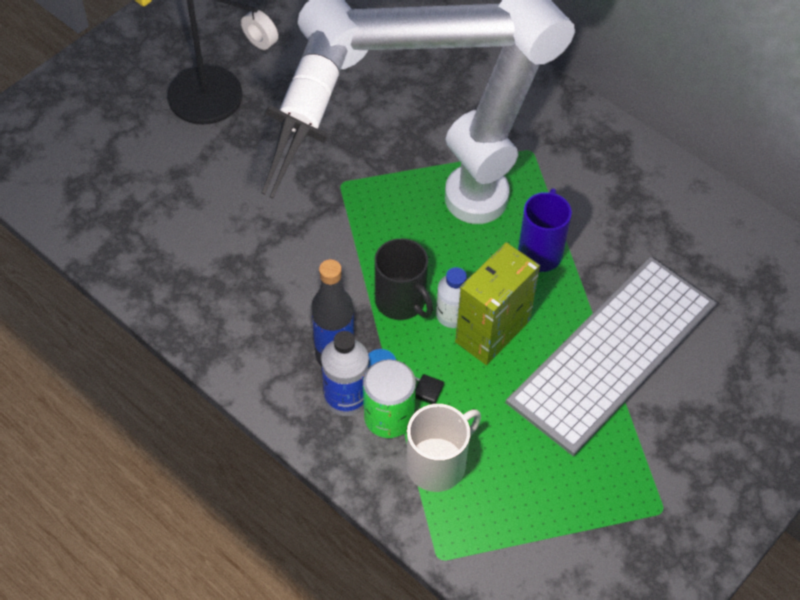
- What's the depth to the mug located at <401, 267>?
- 2.09 meters.
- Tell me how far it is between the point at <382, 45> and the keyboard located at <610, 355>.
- 0.58 meters.
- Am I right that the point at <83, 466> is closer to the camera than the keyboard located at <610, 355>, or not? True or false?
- False.
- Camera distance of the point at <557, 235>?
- 2.05 meters.
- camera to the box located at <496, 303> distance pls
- 1.91 meters.
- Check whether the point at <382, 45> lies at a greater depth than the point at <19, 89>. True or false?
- False.
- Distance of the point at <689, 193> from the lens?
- 2.22 meters.
